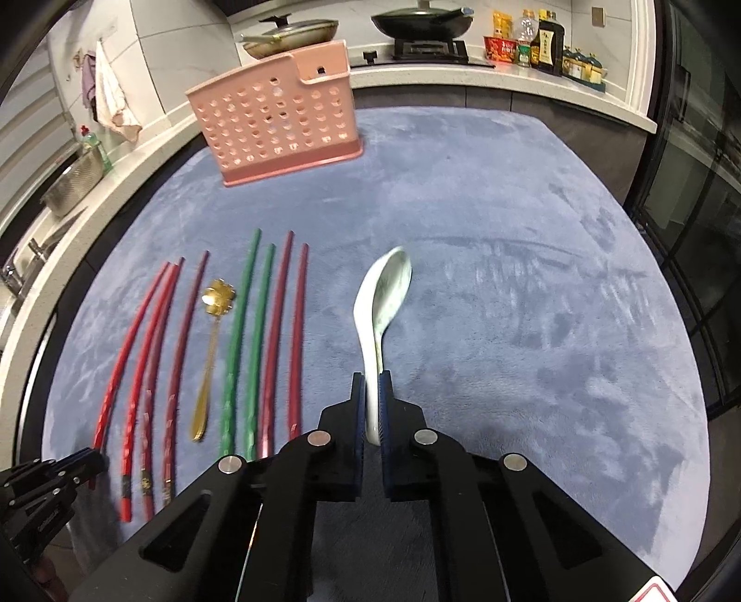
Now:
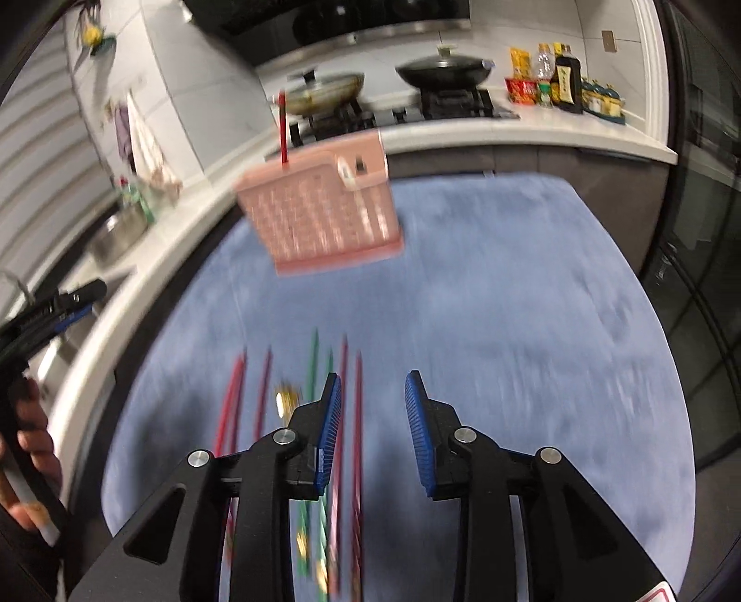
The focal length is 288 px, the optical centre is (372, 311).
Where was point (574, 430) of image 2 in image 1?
[573, 332]
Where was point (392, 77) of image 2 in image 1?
[367, 28]
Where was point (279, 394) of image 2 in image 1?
[211, 291]
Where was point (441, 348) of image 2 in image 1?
[403, 236]
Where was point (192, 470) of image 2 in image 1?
on the gripper
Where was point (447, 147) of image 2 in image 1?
[417, 85]
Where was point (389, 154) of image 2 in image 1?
[355, 87]
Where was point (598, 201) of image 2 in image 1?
hidden
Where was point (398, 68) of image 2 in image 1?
[374, 16]
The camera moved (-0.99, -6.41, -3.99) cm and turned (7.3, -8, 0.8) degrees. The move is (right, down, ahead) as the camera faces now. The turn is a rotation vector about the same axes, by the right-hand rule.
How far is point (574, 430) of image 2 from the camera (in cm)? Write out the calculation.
Match in image 1: (573, 332)
Lens distortion: too large to triangulate
Depth by eye ≈ 17.0 cm
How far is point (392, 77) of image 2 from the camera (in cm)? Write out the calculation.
Match in image 1: (367, 28)
Lens distortion: too large to triangulate
Depth by eye ≈ 87.6 cm
